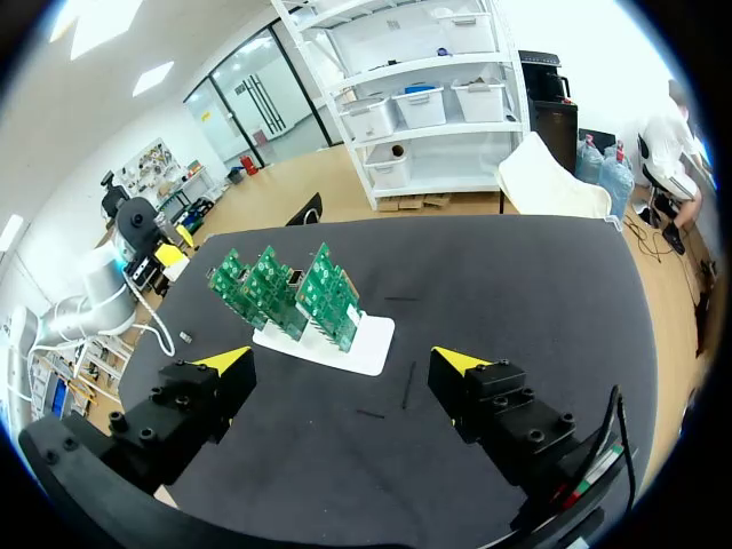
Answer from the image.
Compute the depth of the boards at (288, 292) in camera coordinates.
0.289 metres
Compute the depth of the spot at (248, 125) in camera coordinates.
3.414 metres
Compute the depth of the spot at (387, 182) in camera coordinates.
1.584 metres
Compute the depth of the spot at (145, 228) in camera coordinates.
0.259 metres
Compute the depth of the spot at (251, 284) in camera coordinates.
0.238 metres
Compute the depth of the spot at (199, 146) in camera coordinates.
3.518 metres
